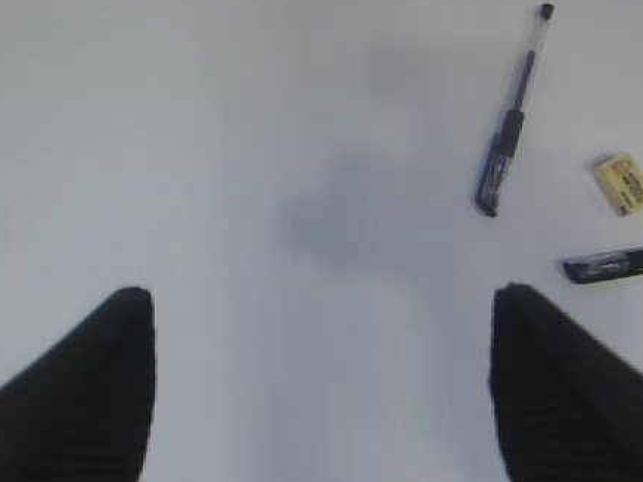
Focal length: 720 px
The actual distance between the eraser at x=624, y=184 and the pen at x=503, y=149 is close to 7 centimetres.
